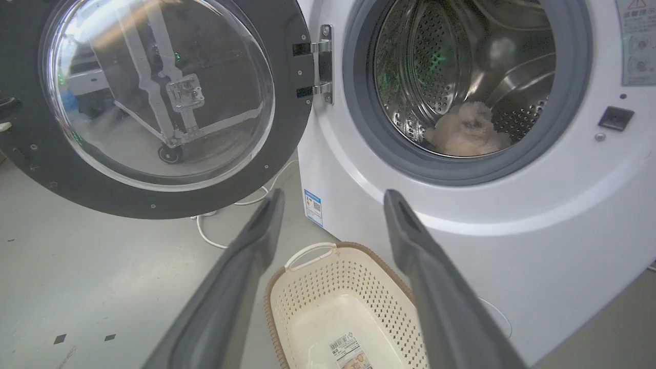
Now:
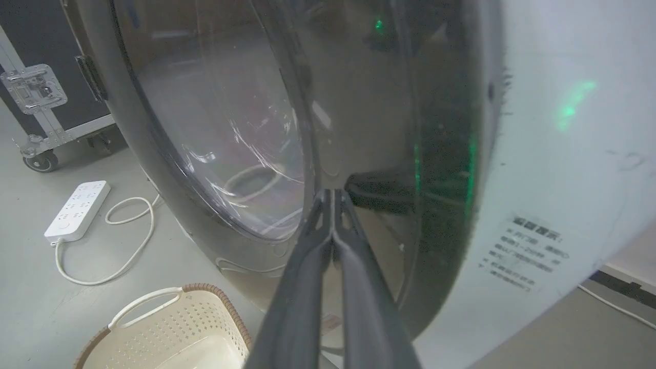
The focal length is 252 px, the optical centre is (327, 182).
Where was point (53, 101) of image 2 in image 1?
[194, 103]
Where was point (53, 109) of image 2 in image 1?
[193, 110]
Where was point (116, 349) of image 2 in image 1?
[284, 288]
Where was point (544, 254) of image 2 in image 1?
out of view
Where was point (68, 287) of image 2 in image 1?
[212, 250]
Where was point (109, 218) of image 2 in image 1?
hidden
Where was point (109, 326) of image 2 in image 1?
[285, 266]
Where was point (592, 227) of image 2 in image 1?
out of view
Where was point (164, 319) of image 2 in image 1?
[316, 271]
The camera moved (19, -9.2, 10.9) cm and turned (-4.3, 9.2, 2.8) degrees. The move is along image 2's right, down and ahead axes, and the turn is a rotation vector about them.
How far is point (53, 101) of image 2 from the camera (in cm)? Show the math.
Match in image 1: (194, 103)
Lens distortion: too large to triangulate
Depth by eye: about 75.6 cm
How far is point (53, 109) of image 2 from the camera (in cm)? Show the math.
Match in image 1: (193, 110)
Lens distortion: too large to triangulate
Depth by eye: about 76.6 cm
